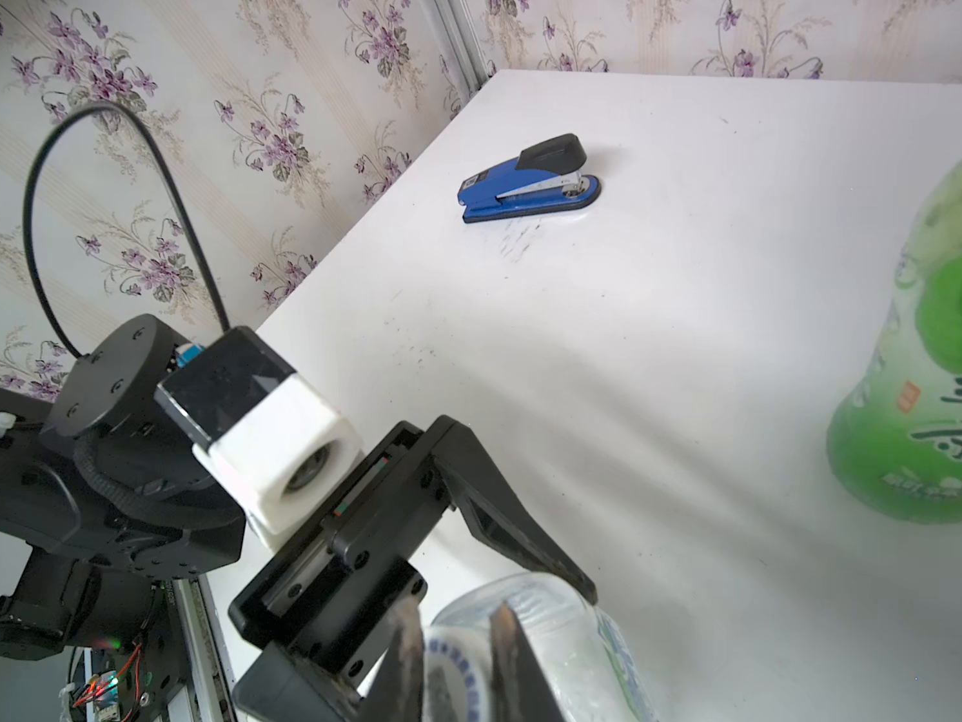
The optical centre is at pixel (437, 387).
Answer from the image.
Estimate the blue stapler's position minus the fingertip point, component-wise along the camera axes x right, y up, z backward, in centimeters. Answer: (8.5, 24.2, -35.1)
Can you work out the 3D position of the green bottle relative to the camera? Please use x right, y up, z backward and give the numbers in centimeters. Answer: (18.7, -1.1, -16.1)
